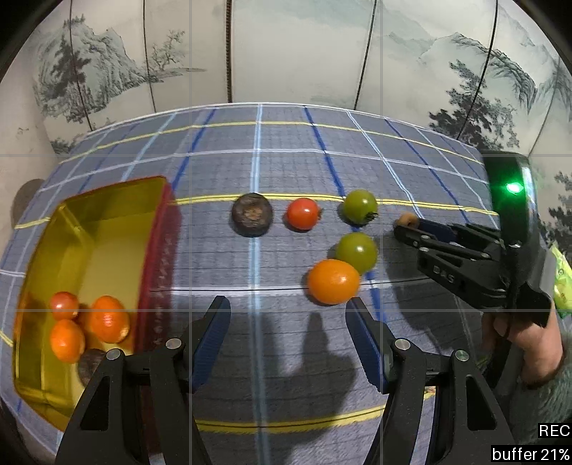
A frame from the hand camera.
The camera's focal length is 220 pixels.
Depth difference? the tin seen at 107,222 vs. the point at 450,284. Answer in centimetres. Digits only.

8.4

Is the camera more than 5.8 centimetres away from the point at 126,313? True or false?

true

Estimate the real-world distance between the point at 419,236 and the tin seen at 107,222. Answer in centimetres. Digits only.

34.3

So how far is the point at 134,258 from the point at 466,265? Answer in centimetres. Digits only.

28.3

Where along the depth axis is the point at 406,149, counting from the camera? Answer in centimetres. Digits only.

36.4

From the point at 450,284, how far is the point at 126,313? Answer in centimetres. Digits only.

24.2

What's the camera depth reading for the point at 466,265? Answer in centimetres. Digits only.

11.2

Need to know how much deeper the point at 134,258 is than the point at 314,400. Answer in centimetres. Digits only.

5.6

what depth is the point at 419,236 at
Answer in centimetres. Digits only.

17.8

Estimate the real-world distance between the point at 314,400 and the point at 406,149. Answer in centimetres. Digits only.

44.0

